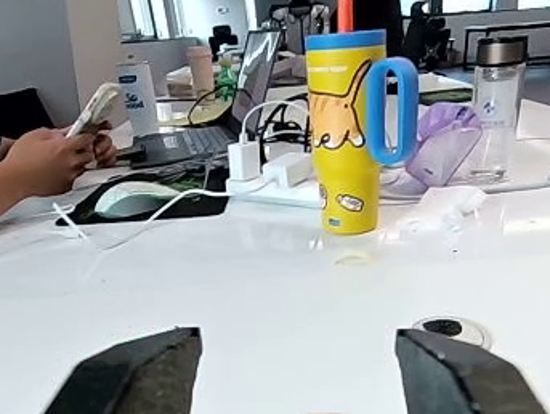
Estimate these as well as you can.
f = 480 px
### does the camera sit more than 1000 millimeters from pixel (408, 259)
No.

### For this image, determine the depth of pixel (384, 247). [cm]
53.0 centimeters.

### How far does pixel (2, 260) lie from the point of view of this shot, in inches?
23.3 inches.

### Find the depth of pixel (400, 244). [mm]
531 millimeters.

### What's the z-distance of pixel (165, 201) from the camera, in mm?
737 millimeters.

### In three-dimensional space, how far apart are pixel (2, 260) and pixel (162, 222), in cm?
19.7 centimeters.

